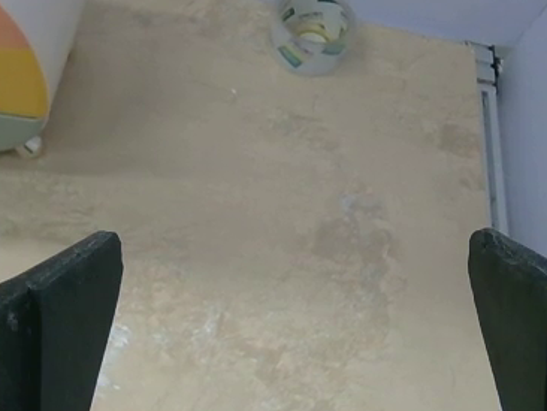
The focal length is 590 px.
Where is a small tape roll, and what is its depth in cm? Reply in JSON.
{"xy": [313, 24], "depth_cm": 68.1}
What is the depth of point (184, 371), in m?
0.490
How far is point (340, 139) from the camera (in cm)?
63.4
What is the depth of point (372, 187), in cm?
61.3
